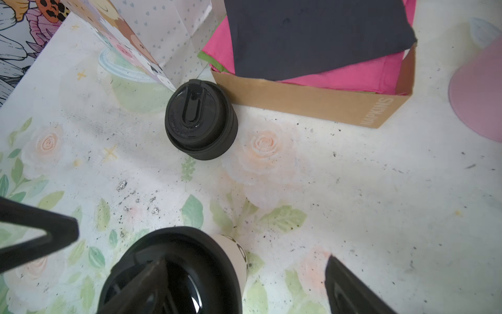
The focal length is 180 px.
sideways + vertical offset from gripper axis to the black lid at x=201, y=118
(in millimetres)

left by 54 mm and up by 41 mm

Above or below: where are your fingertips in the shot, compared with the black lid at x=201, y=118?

below

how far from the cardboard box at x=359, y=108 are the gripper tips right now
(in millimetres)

about 183 mm

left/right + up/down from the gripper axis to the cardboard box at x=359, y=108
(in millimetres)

right by 118 mm and up by 54 mm

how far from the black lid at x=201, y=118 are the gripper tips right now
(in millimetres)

about 155 mm

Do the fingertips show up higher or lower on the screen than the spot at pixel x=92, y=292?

higher

